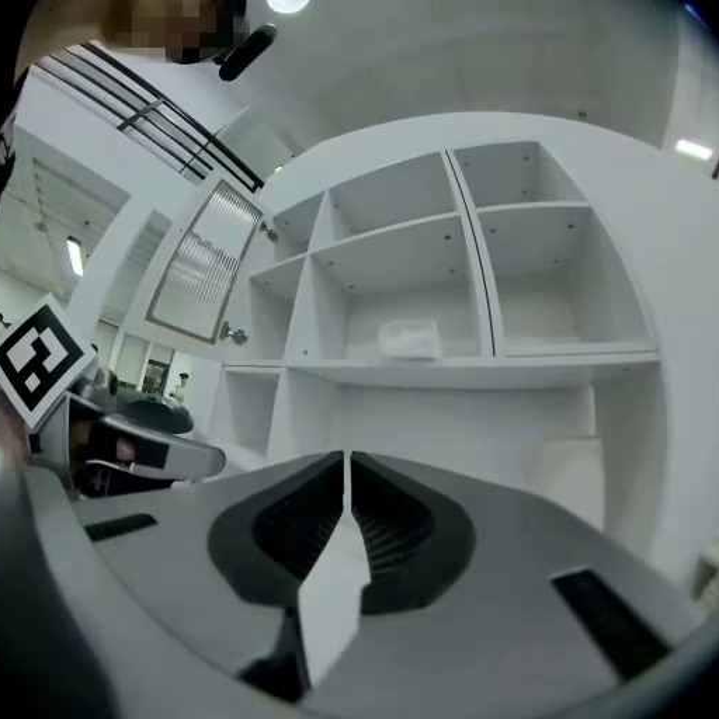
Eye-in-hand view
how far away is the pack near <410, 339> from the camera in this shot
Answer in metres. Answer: 0.328 m
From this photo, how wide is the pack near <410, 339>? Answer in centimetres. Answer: 6.7 cm
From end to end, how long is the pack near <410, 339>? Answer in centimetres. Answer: 10.3 cm
